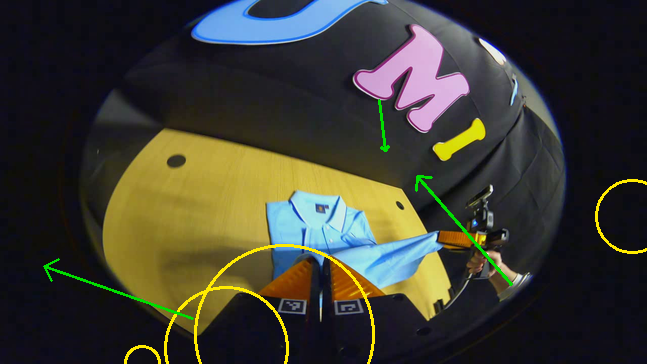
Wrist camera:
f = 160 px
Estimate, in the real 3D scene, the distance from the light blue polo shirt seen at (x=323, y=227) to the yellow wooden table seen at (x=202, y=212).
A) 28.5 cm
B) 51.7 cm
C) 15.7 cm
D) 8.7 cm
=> A)
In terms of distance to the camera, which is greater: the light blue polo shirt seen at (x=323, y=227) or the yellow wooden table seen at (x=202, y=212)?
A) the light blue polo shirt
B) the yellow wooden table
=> A)
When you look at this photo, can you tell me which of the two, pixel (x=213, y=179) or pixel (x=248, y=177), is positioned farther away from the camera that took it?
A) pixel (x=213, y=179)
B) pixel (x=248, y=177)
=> B)
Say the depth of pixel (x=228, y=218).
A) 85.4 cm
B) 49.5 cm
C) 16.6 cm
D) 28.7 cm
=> D)
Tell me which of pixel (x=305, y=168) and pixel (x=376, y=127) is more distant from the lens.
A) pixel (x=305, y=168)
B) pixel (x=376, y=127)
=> A)
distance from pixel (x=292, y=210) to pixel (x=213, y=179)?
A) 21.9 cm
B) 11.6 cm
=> A)
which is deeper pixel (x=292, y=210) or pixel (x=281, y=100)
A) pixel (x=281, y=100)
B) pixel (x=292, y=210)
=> B)
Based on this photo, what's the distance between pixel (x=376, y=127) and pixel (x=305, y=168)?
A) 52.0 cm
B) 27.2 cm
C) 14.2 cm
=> B)
